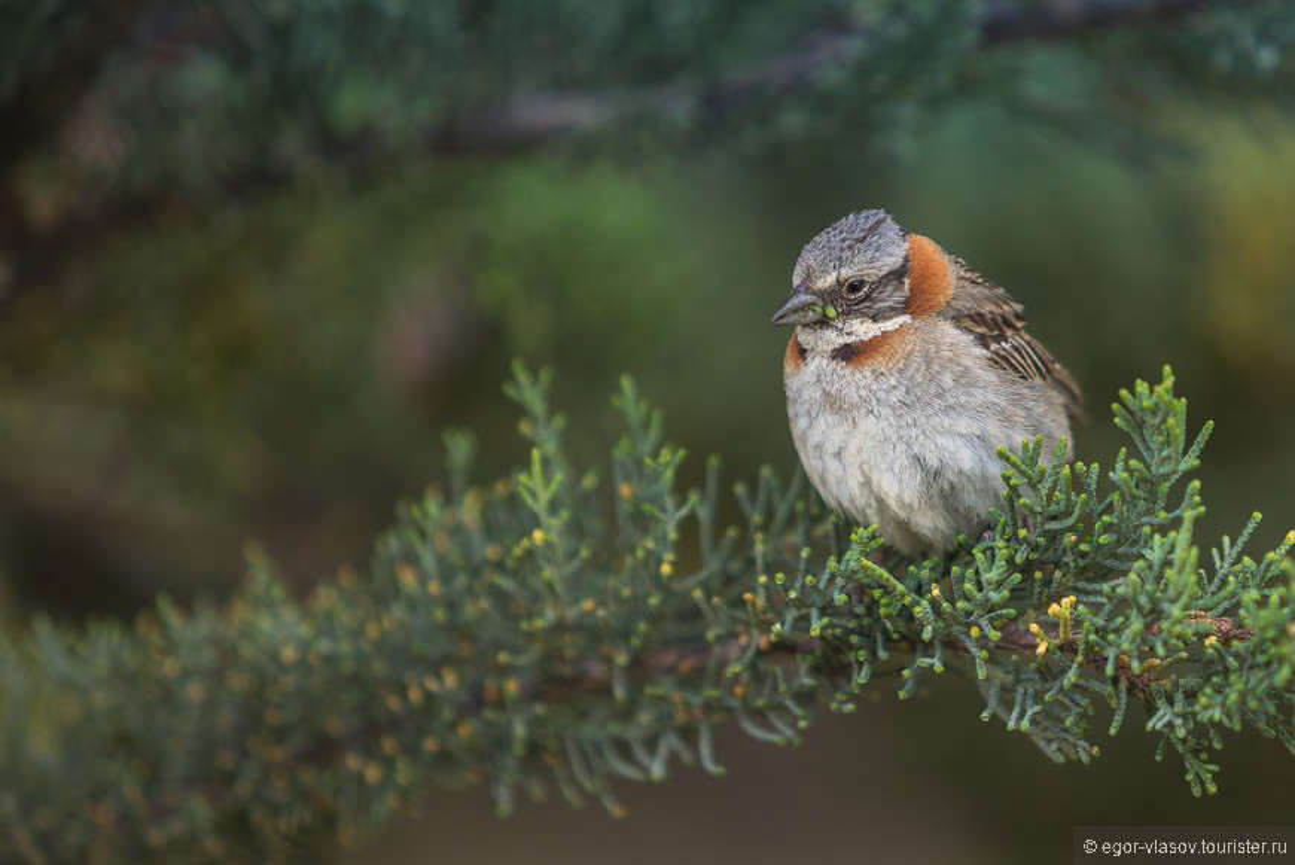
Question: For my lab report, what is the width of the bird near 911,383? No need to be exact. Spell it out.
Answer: Six centimetres.

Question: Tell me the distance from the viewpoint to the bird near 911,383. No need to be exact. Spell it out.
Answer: Forty-four centimetres.

